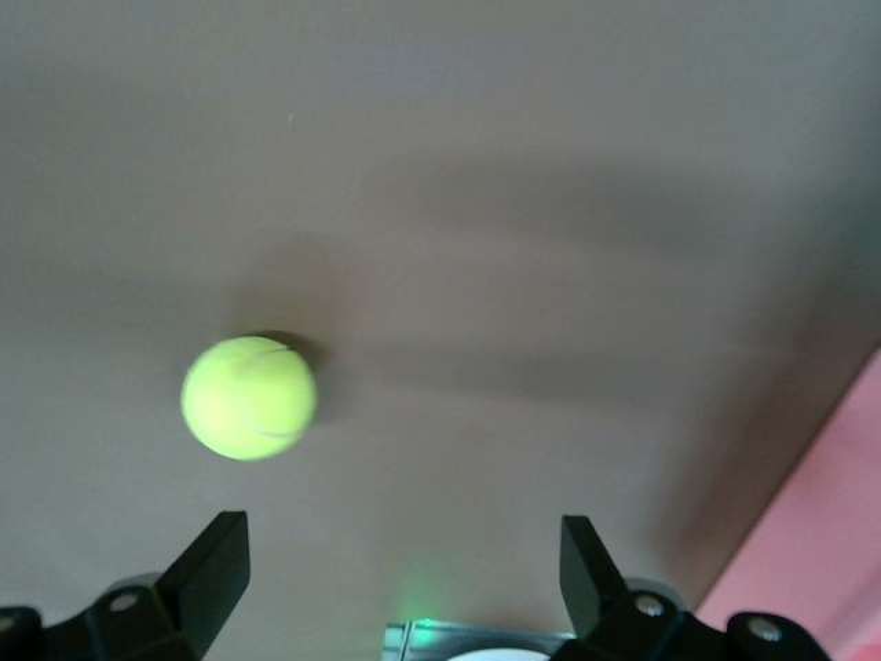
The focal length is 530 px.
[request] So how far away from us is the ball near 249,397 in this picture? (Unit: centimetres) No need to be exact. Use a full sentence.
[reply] The camera depth at the ball near 249,397 is 27 centimetres.
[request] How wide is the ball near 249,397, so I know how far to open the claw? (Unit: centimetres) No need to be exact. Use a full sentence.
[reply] The ball near 249,397 is roughly 7 centimetres across.
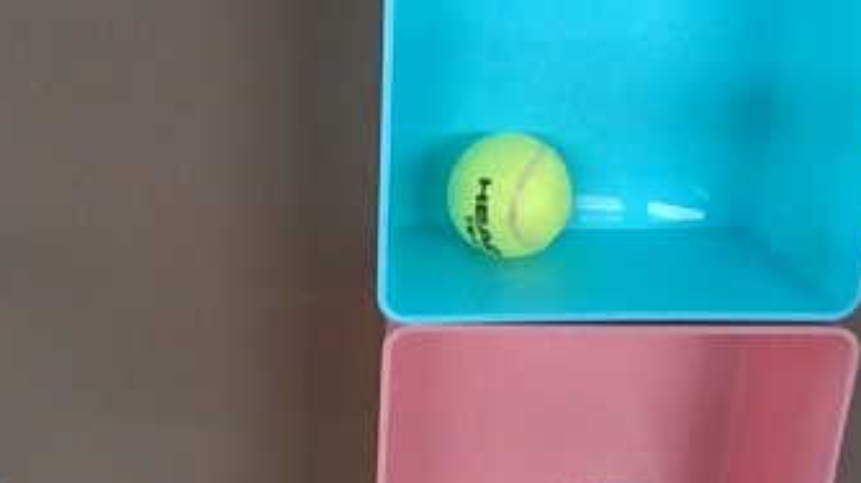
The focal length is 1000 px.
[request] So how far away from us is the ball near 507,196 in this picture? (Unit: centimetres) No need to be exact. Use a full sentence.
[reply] The camera depth at the ball near 507,196 is 53 centimetres.
